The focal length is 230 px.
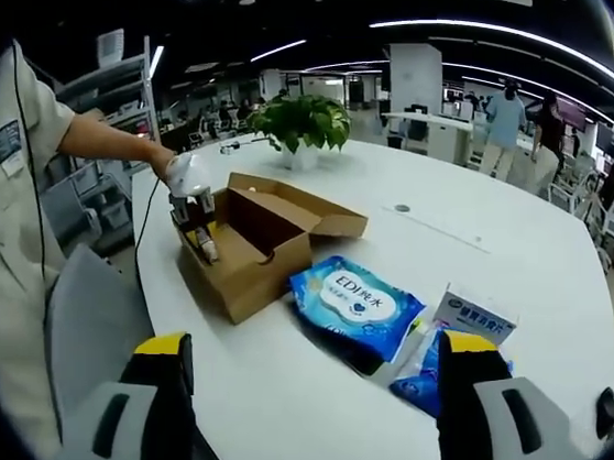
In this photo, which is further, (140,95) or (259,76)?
(259,76)

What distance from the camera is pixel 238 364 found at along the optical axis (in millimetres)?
256

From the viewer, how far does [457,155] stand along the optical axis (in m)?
2.536

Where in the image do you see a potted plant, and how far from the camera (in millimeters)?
(305, 123), 732 millimeters

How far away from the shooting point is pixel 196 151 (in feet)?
5.164

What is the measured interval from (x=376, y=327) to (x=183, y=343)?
0.725ft

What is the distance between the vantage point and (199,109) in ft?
16.583

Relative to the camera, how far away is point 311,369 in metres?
0.248

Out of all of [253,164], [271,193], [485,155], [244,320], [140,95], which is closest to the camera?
[244,320]

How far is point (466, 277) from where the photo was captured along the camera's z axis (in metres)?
0.338

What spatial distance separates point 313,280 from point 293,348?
10.3 cm

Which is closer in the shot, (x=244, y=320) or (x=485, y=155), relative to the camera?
(x=244, y=320)

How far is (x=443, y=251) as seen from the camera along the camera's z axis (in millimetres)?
406

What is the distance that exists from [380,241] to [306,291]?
0.213 metres

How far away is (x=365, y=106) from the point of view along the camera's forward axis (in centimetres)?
525.1

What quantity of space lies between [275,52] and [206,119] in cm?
260.6

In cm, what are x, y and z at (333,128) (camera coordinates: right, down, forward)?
(9.2, -35.7, 75.5)

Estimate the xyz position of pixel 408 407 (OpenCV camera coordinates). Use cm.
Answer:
(11.4, 20.1, 18.6)

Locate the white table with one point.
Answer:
[490,260]
